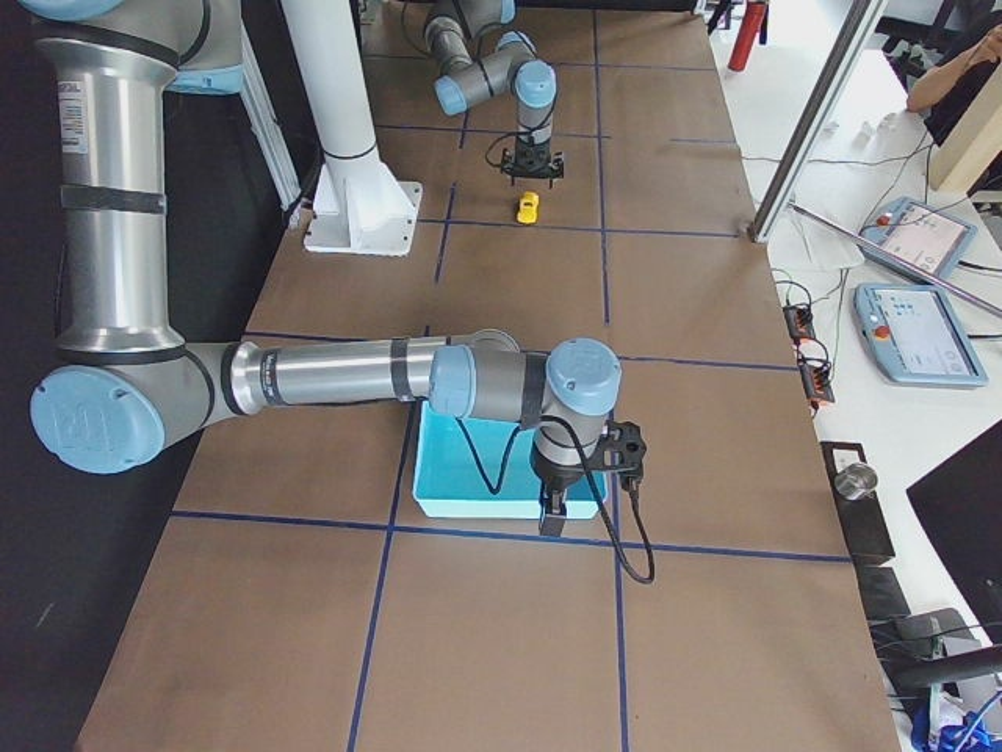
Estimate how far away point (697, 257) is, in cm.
141.0
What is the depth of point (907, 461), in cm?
121.1
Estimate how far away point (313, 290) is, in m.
1.345
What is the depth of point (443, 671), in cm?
89.6
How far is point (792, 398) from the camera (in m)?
1.182
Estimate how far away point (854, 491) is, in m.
1.083
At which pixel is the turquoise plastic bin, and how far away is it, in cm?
(465, 469), 107.3 cm
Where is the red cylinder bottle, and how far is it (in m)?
(746, 38), 2.021 m
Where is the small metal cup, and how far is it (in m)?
(855, 480), 1.087 m
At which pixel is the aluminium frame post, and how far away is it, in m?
(860, 24), 1.018 m
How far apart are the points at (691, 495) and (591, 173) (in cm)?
94.4
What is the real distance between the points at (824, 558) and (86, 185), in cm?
115.7
